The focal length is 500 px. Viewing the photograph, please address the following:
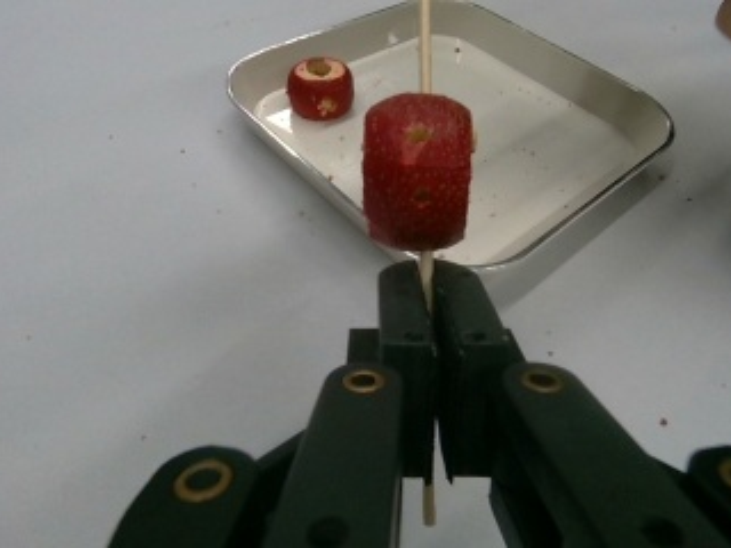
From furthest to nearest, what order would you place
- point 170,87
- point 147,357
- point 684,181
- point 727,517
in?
1. point 170,87
2. point 684,181
3. point 147,357
4. point 727,517

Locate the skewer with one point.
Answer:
[426, 46]

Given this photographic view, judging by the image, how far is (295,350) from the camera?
15.2cm

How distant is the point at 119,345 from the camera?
15.0 cm

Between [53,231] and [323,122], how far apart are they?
0.113 meters

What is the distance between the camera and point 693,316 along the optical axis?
0.548ft

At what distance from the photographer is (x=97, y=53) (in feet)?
0.813

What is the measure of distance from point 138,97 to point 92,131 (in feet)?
0.095

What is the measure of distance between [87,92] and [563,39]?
25.4 centimetres

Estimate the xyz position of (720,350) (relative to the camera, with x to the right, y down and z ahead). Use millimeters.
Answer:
(116, 25, 159)

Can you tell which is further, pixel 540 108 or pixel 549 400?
pixel 540 108

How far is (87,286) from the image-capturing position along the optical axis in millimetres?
162

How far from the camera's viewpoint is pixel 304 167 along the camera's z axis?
17.8cm

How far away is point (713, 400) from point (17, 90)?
0.989 feet

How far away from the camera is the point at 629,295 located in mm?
171

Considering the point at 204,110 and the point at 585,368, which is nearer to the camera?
the point at 585,368

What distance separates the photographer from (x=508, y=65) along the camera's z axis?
257mm

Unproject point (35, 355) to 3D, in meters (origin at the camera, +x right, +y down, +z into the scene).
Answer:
(-0.097, 0.024, 0.147)
